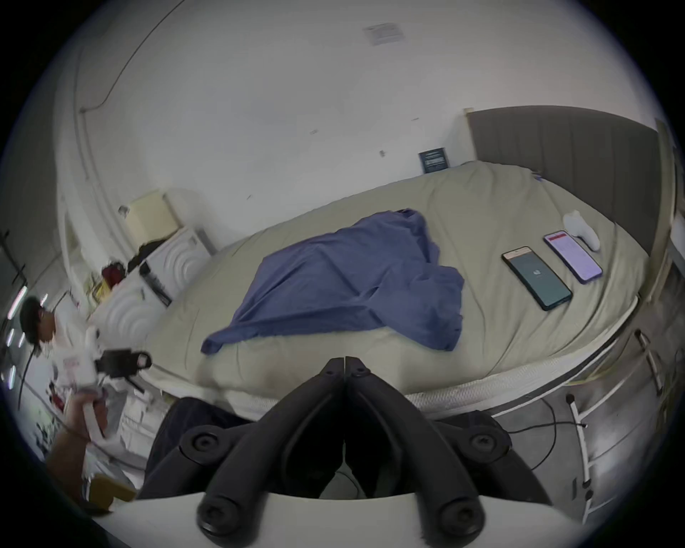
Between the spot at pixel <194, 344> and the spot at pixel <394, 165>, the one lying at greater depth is the spot at pixel <394, 165>.
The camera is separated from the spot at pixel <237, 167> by 120.6 centimetres.
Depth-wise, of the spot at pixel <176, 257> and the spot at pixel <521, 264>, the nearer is the spot at pixel <521, 264>.
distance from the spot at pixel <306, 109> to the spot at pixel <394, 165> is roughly 65.8 centimetres
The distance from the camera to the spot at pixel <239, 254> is 103.4 centimetres.
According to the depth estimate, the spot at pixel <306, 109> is 96.3 centimetres from the camera.
